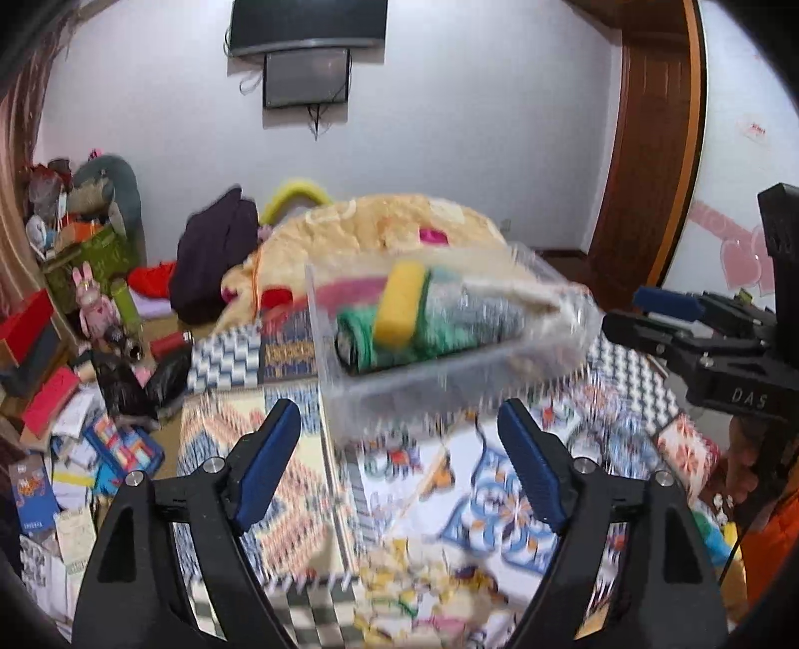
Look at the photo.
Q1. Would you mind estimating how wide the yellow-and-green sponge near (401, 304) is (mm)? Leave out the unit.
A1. 27

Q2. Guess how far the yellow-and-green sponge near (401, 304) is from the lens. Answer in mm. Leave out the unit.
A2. 202

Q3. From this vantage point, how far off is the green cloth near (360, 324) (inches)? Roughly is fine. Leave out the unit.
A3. 8

